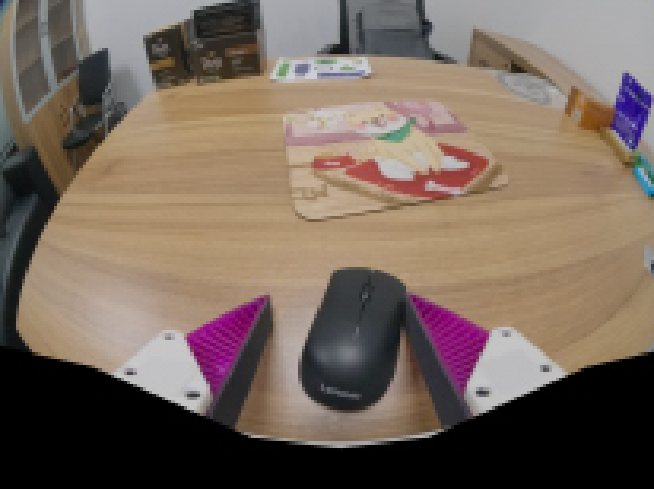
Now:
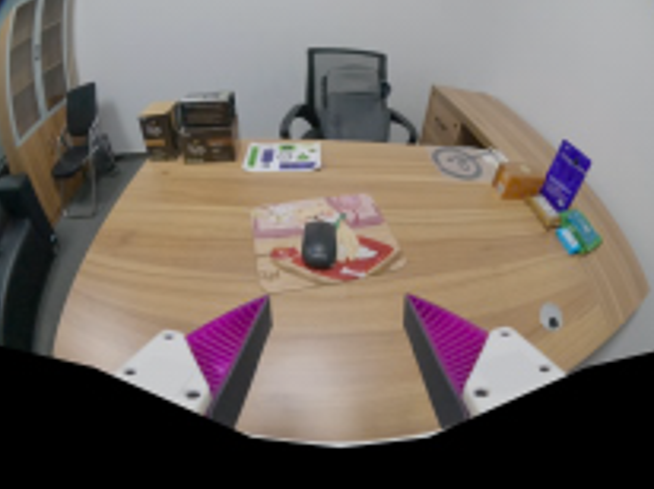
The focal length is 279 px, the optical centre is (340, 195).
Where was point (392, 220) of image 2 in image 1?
[476, 130]
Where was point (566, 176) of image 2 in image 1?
[632, 111]
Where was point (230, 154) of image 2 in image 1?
[254, 65]
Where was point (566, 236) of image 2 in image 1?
[643, 175]
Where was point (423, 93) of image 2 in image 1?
[463, 41]
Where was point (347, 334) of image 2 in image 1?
[451, 285]
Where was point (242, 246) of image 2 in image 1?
[268, 157]
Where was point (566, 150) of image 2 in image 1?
[629, 84]
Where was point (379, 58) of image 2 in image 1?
out of view
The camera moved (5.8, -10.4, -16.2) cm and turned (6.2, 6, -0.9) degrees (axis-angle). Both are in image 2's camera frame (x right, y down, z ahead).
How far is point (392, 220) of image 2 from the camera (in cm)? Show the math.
Same point in image 1: (476, 130)
Lens distortion: too large to triangulate
Depth by eye ≈ 56.6 cm
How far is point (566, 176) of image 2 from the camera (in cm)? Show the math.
Same point in image 1: (632, 111)
Lens distortion: too large to triangulate
Depth by eye ≈ 59.6 cm
